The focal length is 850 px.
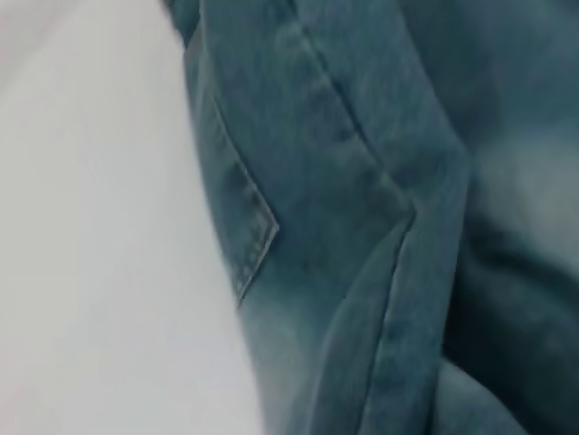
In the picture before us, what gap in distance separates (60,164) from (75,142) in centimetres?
1.5

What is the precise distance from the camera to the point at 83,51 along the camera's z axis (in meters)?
0.501

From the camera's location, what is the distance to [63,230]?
452 mm

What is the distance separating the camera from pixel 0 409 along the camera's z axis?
408 millimetres

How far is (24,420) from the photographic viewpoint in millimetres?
400

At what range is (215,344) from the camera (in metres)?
0.387

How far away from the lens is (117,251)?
1.424ft

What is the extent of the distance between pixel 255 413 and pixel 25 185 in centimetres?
19.8

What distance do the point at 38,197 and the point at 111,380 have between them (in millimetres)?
124

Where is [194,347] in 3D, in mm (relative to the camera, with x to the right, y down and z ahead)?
(-43, 59, 389)

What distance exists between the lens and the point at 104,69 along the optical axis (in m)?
0.491

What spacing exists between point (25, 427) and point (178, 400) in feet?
0.245

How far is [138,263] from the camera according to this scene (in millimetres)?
426

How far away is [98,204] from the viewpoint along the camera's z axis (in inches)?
17.84

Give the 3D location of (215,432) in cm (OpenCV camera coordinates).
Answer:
(-3.1, 9.1, 36.3)

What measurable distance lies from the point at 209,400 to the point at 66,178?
16.2 cm

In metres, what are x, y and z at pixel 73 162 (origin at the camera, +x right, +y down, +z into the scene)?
(-0.116, -0.030, 0.472)

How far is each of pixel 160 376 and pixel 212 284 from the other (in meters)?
0.048
